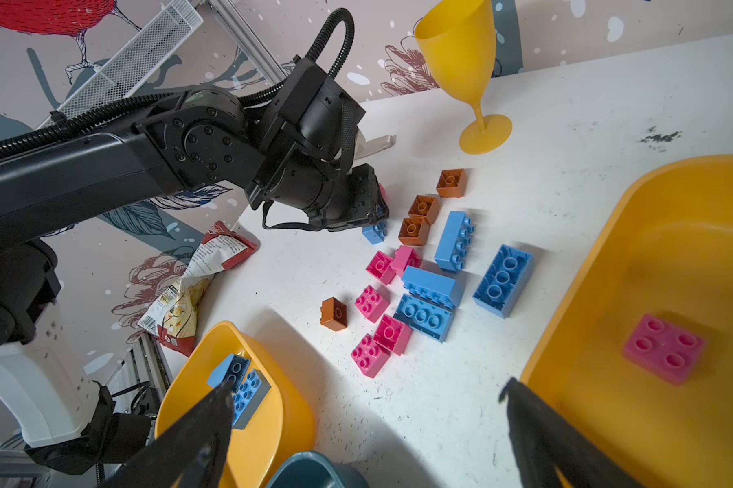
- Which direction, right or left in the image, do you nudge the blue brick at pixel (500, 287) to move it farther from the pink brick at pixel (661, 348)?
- Left.
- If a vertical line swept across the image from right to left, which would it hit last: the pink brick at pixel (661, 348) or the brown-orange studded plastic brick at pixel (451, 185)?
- The brown-orange studded plastic brick.
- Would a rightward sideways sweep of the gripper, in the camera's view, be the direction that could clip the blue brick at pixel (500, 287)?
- Yes.
